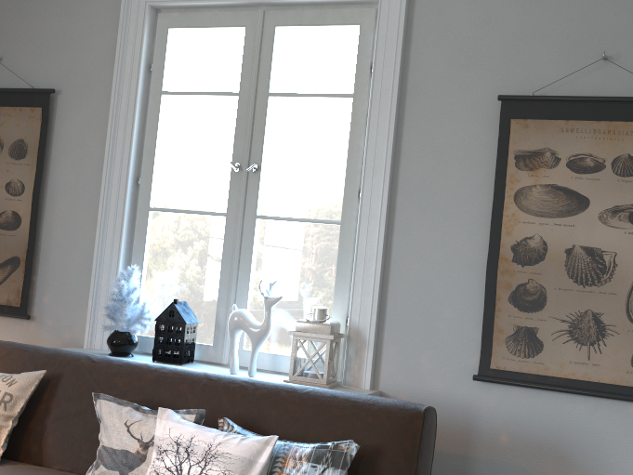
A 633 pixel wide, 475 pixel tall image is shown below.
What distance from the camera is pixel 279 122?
3722mm

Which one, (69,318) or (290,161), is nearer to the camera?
(290,161)

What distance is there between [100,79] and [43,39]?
1.41 ft

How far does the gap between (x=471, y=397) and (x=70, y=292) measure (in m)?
2.01

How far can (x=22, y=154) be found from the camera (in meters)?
4.17

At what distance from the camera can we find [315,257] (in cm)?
360

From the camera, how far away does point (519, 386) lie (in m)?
3.14

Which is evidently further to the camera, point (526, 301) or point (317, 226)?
point (317, 226)

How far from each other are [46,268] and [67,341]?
381 millimetres

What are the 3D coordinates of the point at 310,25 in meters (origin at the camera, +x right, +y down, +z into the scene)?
(-0.02, -0.95, 3.69)

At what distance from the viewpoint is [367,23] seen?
3.58m

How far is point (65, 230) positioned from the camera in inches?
161

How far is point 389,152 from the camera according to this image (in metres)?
3.42

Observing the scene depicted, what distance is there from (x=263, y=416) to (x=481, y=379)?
0.88 m

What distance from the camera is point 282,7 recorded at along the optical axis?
3.78m

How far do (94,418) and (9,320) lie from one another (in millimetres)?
1252

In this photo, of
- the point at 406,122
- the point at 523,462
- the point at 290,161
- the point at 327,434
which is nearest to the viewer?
the point at 327,434

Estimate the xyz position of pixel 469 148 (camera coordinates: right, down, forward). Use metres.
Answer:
(0.62, -0.36, 3.32)

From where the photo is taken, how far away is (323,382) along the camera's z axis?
3314 mm

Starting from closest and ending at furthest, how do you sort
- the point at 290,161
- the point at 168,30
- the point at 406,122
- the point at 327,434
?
1. the point at 327,434
2. the point at 406,122
3. the point at 290,161
4. the point at 168,30

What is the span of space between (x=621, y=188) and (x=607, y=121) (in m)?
0.26

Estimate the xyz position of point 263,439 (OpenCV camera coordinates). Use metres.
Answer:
(-0.17, 0.65, 2.66)

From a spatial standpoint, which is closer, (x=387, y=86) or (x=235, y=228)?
(x=387, y=86)
